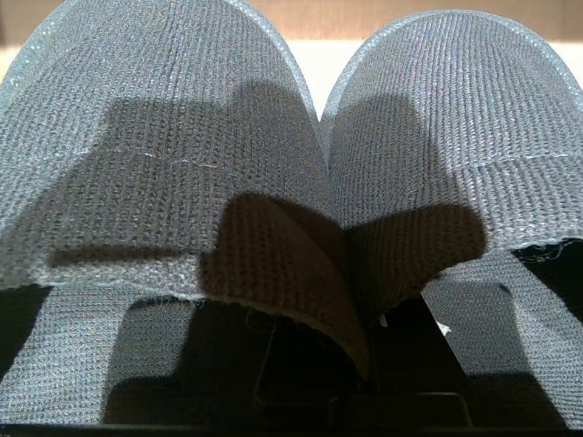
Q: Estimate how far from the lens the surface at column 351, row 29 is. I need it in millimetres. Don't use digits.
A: Five hundred twenty millimetres.
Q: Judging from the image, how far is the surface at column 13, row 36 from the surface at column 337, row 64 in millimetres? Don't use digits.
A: Four hundred thirty-eight millimetres.
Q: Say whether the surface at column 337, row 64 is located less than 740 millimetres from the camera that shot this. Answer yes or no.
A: Yes.
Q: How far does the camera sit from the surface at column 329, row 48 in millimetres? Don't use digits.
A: Five hundred twenty-four millimetres.
